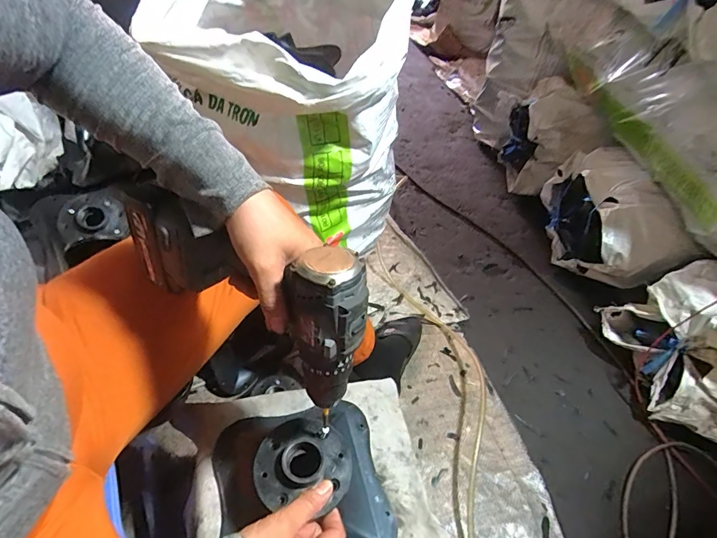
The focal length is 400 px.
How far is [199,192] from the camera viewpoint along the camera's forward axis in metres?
0.32

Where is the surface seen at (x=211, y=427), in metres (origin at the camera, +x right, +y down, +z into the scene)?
(-0.181, 0.194, 0.496)

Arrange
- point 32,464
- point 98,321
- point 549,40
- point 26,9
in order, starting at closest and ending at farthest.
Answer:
1. point 26,9
2. point 32,464
3. point 98,321
4. point 549,40

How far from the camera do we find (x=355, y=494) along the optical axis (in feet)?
1.48

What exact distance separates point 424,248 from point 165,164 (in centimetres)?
90.7

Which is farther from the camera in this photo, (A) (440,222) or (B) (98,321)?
(A) (440,222)

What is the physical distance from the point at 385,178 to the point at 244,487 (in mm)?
580

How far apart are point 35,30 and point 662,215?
3.733ft

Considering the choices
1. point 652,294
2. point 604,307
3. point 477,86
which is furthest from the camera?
point 477,86

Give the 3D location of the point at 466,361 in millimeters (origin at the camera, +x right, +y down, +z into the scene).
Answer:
(237, 203, 889)

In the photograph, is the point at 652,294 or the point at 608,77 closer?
the point at 652,294

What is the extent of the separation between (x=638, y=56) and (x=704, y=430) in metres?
0.87

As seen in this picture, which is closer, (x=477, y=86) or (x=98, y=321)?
(x=98, y=321)

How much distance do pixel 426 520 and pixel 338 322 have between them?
311 millimetres

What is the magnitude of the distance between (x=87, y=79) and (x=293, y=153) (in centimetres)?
31.6

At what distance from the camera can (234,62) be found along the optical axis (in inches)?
20.32

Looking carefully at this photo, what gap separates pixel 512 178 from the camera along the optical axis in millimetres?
1425

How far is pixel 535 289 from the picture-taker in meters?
1.10

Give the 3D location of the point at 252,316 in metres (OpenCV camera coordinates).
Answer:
(-0.226, 0.102, 0.861)

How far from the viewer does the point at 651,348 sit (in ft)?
2.80

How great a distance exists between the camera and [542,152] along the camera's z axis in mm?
1312

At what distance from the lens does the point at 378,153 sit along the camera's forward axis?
743 millimetres

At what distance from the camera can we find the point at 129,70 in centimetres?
32.4
